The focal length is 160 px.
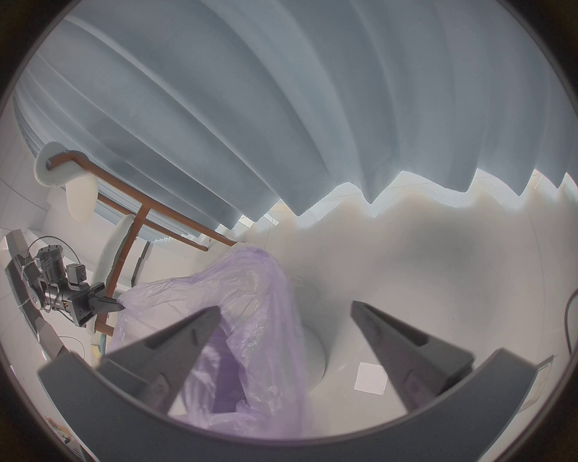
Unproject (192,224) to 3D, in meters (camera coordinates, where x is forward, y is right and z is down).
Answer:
(0.453, -0.306, -0.022)

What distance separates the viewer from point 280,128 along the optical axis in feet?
0.920

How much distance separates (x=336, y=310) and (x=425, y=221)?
284 mm

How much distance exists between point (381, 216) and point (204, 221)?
2.413 feet

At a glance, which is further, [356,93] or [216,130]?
[216,130]

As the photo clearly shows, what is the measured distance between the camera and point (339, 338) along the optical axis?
0.287m

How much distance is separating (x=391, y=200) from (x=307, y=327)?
1.234 ft

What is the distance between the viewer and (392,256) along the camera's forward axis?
0.298 m

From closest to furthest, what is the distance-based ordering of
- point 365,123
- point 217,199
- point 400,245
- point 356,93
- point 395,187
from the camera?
point 356,93, point 365,123, point 400,245, point 395,187, point 217,199

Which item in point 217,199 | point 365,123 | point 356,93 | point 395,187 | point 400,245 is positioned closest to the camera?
point 356,93

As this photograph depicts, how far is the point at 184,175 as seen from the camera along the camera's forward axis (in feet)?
1.514

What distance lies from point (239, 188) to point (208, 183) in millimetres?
97

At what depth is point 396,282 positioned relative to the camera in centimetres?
27.2

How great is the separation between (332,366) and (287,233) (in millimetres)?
387

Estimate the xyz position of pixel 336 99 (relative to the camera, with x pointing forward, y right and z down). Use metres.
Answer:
(0.167, 0.064, -0.178)

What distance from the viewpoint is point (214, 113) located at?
22.3 centimetres

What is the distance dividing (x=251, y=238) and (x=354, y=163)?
0.459 meters

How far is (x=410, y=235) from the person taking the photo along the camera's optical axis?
291mm

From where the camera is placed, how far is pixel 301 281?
0.404 metres

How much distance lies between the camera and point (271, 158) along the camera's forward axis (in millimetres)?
320

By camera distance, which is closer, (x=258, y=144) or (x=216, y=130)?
(x=216, y=130)

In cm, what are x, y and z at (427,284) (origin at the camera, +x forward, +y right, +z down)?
(23.2, 26.9, 10.4)

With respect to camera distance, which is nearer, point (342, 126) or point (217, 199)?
point (342, 126)
